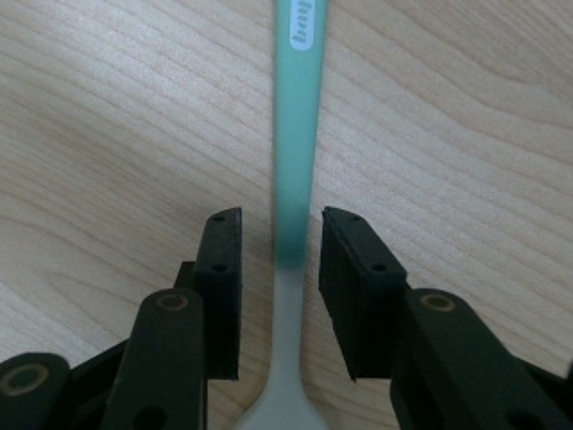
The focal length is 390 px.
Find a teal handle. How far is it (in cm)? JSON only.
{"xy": [296, 129], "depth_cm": 11.7}
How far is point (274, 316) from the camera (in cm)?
12.3
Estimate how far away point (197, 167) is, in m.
0.121
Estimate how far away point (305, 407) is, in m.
0.124
